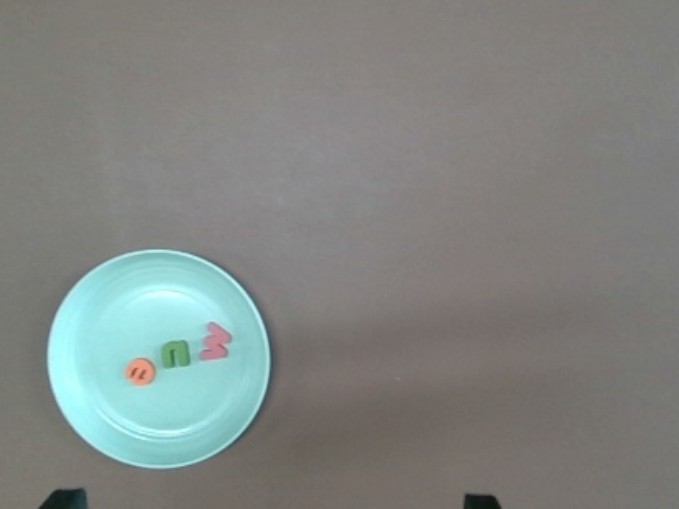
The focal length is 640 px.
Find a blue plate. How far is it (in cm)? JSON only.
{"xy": [160, 353], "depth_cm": 58.8}
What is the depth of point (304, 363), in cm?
59.3
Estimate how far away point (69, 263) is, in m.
0.588
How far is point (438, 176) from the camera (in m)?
0.584
